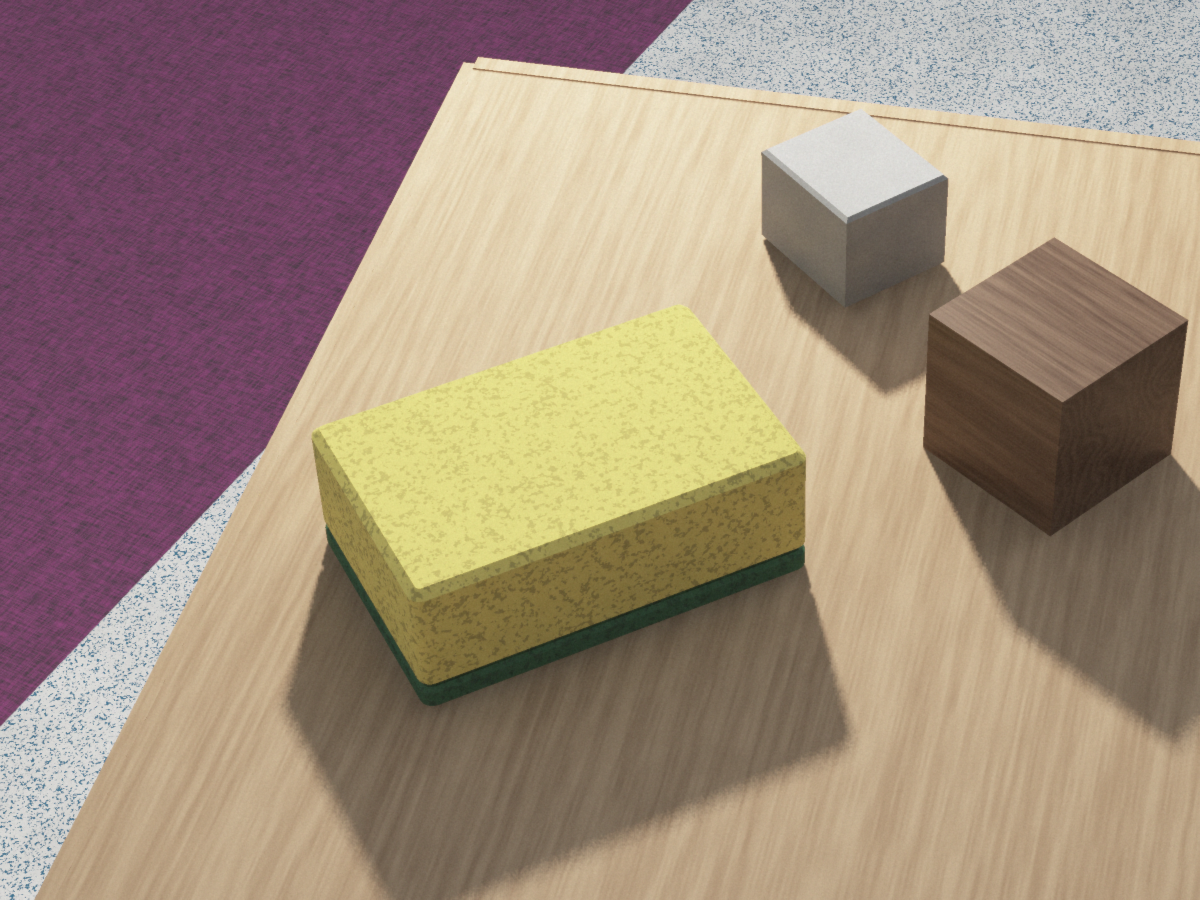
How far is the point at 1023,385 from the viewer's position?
0.625 m

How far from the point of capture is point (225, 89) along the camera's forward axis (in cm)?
290.9

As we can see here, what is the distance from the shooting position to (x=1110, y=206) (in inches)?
28.88

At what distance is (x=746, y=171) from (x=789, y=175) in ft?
0.161

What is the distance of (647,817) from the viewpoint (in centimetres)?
58.8

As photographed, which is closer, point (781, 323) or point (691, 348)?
point (691, 348)

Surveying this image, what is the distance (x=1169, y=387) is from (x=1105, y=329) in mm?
24

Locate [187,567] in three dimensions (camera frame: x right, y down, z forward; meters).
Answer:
(-0.203, 0.058, 1.377)

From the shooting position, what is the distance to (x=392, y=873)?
580 mm

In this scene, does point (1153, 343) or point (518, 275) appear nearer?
point (1153, 343)

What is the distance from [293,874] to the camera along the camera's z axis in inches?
22.88

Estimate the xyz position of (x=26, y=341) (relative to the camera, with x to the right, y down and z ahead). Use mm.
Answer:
(-537, -102, 2622)

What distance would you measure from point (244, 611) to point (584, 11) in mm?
2402

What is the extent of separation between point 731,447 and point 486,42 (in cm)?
237.6

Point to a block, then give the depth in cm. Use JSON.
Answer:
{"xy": [1052, 384], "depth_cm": 62.1}

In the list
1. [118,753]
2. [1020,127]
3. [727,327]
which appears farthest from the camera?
[1020,127]

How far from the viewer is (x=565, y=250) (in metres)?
0.730

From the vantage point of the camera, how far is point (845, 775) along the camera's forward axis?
594mm
